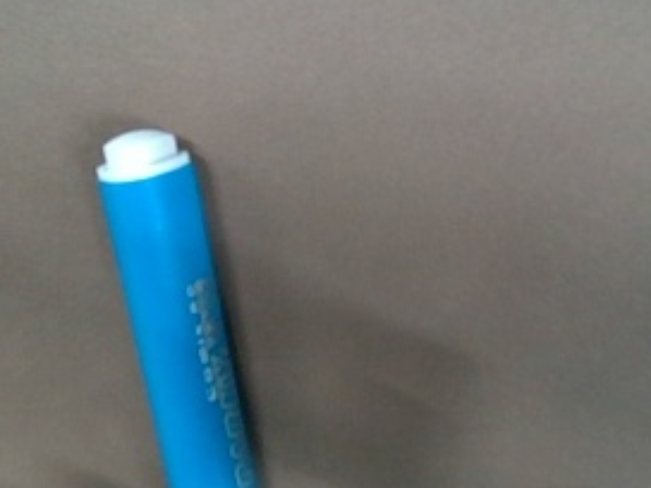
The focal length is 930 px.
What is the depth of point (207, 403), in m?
0.152
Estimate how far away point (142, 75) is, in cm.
15.0
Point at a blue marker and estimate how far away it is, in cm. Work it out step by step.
Location: (151, 199)
Edges: (166, 465), (248, 447)
Span in the image = √((248 - 166)² + (465 - 447)²) = 84 px
True span ≈ 1.4 cm
Depth = focal length × true span / span in the image = 930 × 1.4 / 84 = 15.5 cm
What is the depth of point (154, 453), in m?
0.167
